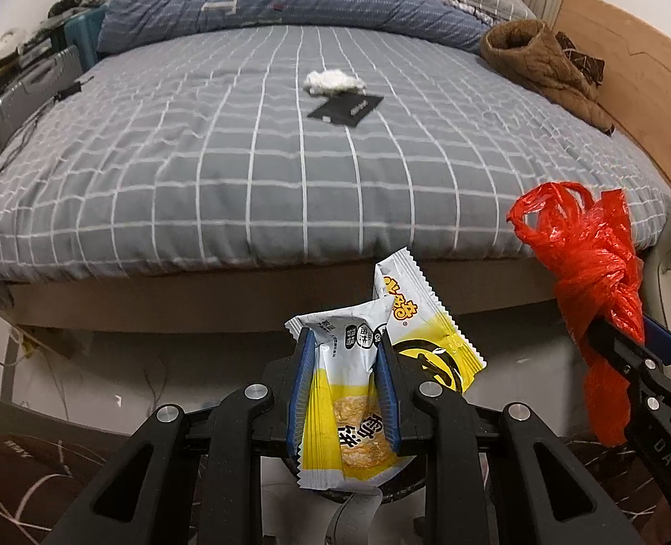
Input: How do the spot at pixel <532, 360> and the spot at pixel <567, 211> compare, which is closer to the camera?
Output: the spot at pixel <567, 211>
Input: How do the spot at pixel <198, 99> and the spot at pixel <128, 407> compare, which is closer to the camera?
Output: the spot at pixel <198, 99>
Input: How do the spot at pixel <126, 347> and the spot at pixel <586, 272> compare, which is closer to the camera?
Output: the spot at pixel <586, 272>
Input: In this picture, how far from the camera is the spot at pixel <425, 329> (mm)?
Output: 130 mm
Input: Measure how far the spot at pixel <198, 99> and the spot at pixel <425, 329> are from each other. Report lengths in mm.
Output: 389 mm
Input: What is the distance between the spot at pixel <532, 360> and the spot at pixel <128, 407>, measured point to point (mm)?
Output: 1111 mm
